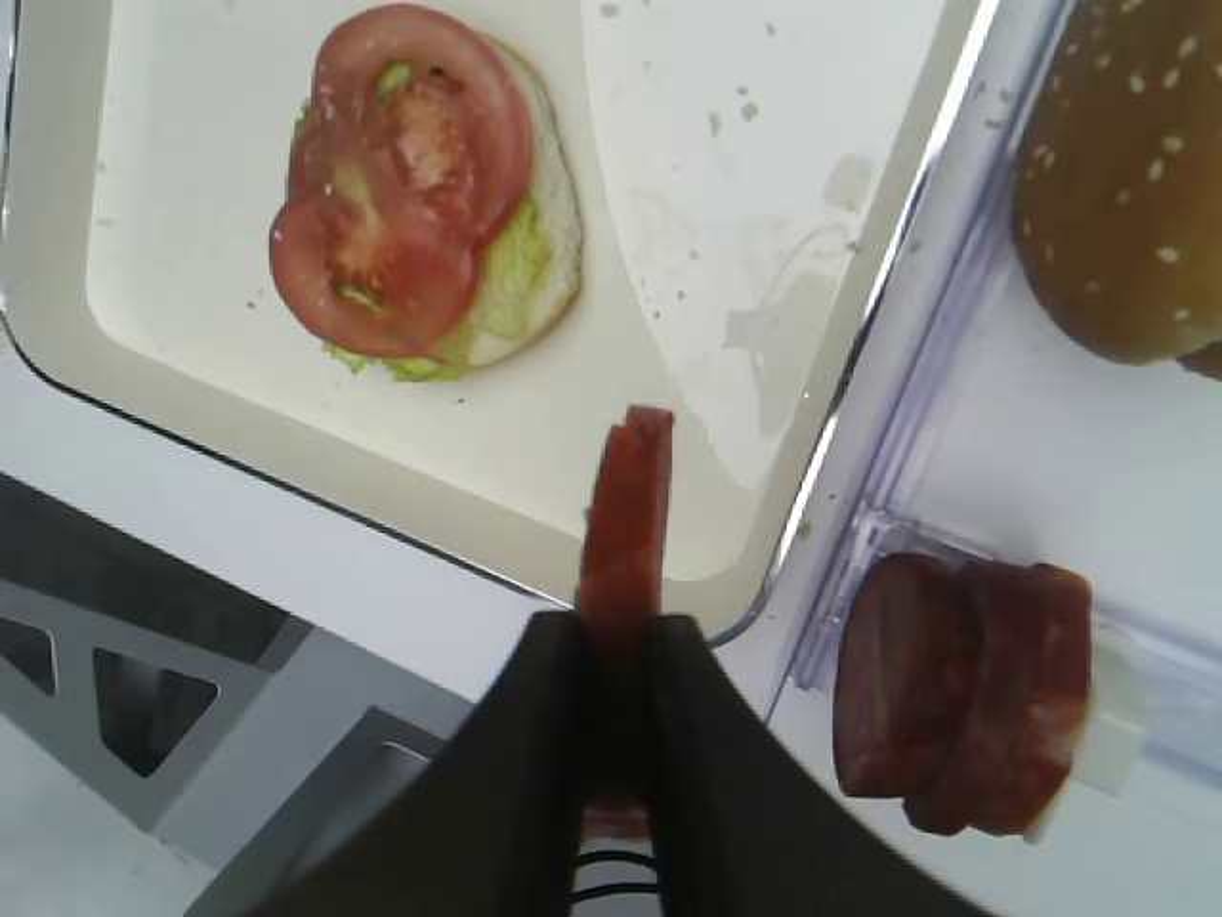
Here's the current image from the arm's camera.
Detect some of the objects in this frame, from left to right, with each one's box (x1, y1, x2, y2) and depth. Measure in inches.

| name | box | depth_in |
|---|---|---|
| white tray | [0, 0, 980, 636] | 9.2 |
| gray metal frame | [0, 581, 309, 829] | 17.2 |
| gray metal frame | [185, 709, 443, 917] | 20.1 |
| red tomato slice | [271, 195, 477, 359] | 9.8 |
| red tomato slice | [311, 4, 533, 241] | 9.1 |
| clear plastic container | [792, 21, 1222, 787] | 9.1 |
| brown sesame bun | [1014, 0, 1222, 365] | 5.8 |

